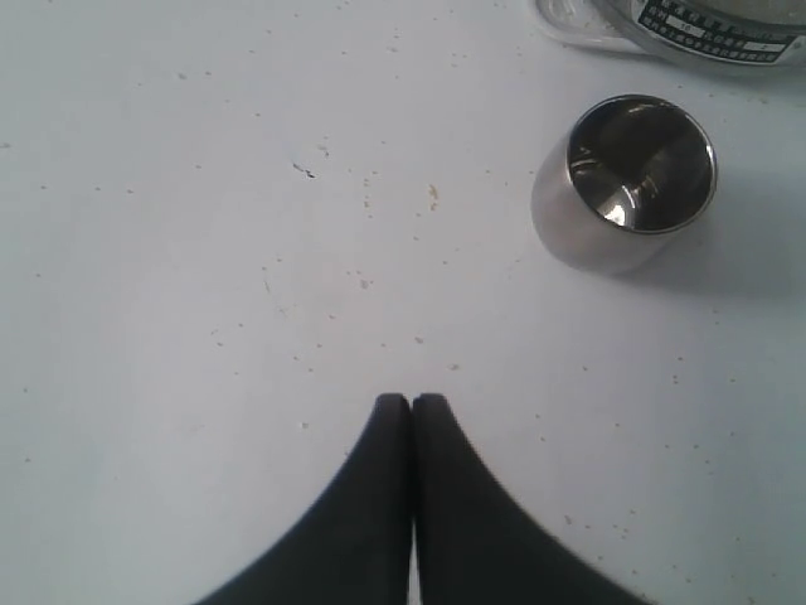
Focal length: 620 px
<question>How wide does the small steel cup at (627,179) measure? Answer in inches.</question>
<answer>about 2.5 in</answer>
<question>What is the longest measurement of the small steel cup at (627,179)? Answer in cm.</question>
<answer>about 9.0 cm</answer>
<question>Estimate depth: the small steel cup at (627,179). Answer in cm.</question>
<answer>about 33.1 cm</answer>
